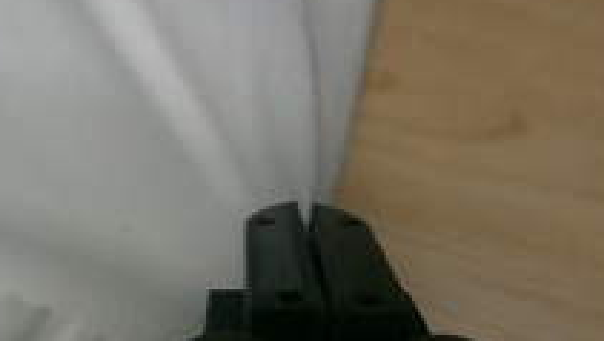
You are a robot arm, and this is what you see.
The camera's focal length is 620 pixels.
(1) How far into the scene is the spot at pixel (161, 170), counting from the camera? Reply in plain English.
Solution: Somewhere near 13.9cm.
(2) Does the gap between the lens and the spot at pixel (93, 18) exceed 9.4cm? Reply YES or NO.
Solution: YES
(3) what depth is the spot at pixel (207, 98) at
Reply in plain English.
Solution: Looks like 14.3cm.
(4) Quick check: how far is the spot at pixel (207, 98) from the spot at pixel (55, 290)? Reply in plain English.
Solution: Roughly 5.4cm.
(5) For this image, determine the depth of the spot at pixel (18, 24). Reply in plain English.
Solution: It's 15.8cm away.
